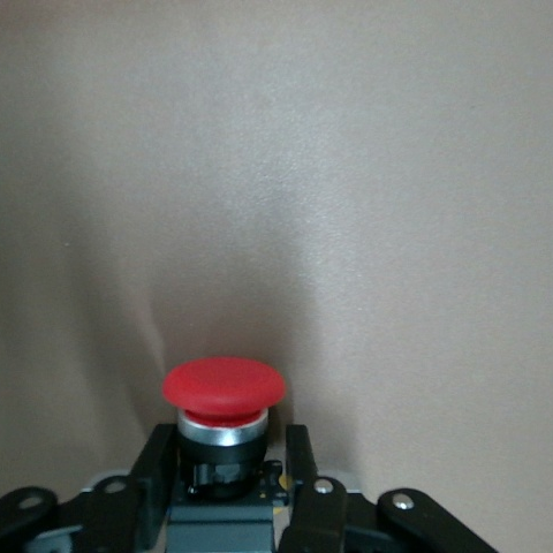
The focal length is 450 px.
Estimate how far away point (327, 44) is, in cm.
15.3
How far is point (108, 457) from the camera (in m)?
0.16
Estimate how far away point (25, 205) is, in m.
0.15
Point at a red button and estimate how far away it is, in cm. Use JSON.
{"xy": [220, 391], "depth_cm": 13.4}
